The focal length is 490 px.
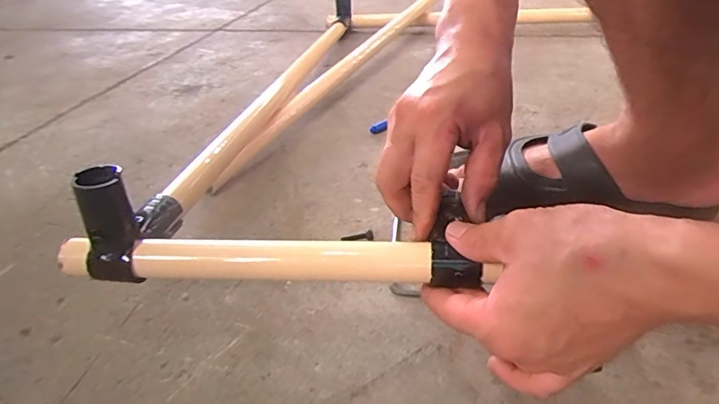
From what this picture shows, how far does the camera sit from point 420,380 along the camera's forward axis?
33.8 centimetres

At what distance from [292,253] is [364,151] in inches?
11.24

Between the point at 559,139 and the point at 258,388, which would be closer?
the point at 258,388

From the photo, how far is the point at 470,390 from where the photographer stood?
32.9cm

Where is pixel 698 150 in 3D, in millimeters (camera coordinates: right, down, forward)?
(272, -41, 392)

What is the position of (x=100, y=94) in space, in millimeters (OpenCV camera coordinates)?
(-478, -199, 904)

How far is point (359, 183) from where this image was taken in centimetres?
55.2

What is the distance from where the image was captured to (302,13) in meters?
1.24

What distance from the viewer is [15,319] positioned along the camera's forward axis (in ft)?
1.41

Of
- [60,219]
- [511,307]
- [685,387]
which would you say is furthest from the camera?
[60,219]

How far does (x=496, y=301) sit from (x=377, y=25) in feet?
3.12

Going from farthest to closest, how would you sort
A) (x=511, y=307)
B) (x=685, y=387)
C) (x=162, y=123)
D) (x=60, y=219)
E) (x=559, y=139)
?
(x=162, y=123), (x=60, y=219), (x=559, y=139), (x=685, y=387), (x=511, y=307)

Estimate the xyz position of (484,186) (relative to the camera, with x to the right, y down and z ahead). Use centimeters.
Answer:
(8.9, -1.1, 35.0)

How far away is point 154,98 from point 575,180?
699mm

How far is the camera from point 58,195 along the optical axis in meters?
0.61

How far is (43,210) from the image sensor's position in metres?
0.58

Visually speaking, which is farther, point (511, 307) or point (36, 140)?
point (36, 140)

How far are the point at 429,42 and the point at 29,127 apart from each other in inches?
29.09

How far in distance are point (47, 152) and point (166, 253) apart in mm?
501

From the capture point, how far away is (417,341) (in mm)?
366

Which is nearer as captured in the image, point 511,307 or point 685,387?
point 511,307

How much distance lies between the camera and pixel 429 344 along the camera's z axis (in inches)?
14.28

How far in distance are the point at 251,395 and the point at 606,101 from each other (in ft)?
1.99
